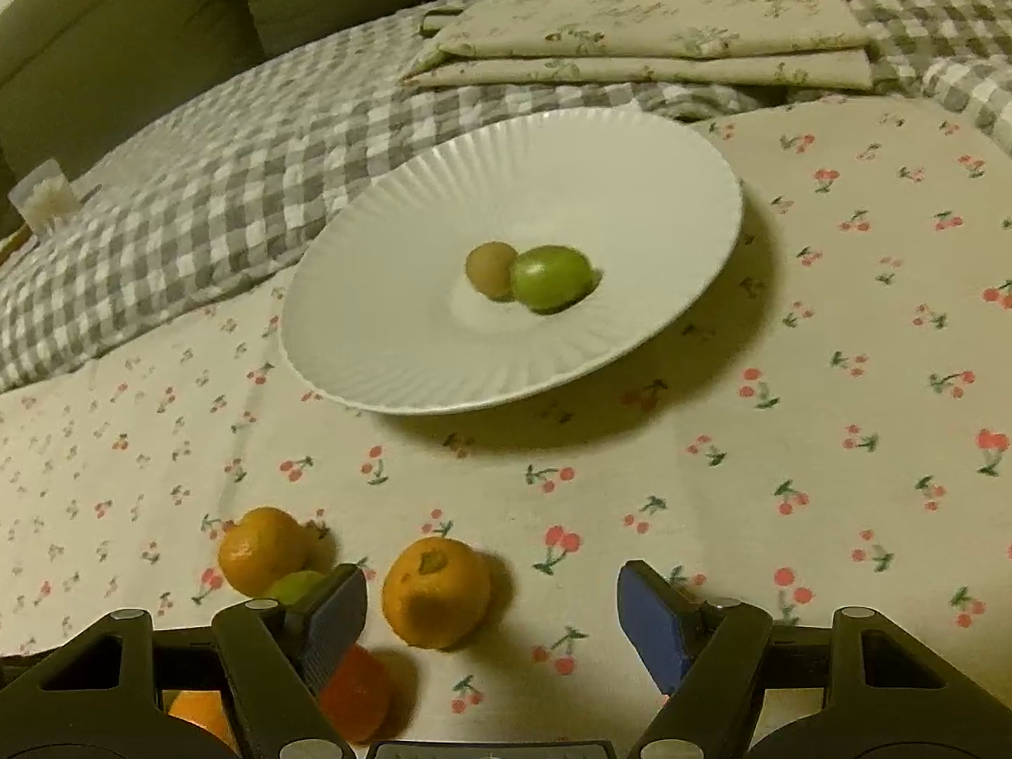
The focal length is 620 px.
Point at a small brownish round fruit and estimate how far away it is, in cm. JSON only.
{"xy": [489, 266], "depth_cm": 27.0}
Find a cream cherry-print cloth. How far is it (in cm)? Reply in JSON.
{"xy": [863, 351], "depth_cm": 19.7}
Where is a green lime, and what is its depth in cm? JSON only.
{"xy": [550, 277], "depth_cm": 25.0}
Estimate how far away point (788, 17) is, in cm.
28.9
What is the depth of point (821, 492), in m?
0.18
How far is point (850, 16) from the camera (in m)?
0.26
